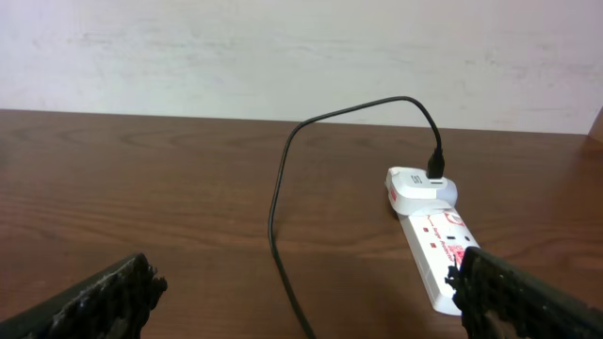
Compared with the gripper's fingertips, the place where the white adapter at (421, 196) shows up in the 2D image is higher.
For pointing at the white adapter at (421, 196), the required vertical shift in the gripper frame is down.
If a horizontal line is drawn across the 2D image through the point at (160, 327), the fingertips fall above it.
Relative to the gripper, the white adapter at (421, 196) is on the right.
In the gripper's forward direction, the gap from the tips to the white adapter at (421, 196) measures 21.5 cm.
